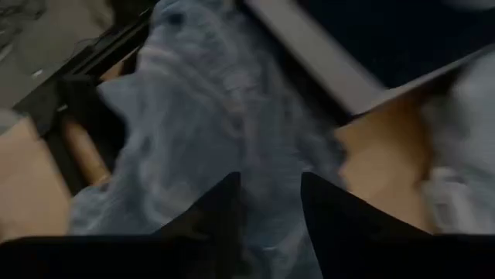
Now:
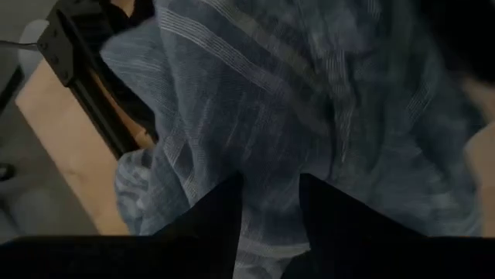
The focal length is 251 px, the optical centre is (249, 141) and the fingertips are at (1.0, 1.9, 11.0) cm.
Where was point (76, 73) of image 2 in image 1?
[54, 128]
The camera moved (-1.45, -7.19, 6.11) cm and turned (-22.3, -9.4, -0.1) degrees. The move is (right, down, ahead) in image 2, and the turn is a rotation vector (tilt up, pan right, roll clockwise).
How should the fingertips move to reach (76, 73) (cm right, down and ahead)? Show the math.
Same point in image 1: (54, 128)
Lens distortion: small
With the camera's turn undone = (54, 128) rotated by (22.3, 9.4, 0.1) degrees = (99, 30)
Parallax in y = 30 − 73 = -43 px
Pixels from centre = 30 − 141 = -111 px
Depth = (focal length × move down − pixels from centre × move ahead) / parallax = (251 × (-7.19) − (-111) × 6.11) / (-43) = (-1804.69 − (-678.21)) / (-43) = -1126.48 / (-43) = 26.2 cm
Right of the camera ≈ -18.2 cm
Down from the camera ≈ -7.3 cm
Offset = (right, down, depth) − fingertips = (-18.2, -7.3, 26.2) − (1.0, 1.9, 11.0) = (-19.2, -9.2, 15.2) cm
Would the fingertips close on that exact spot? no
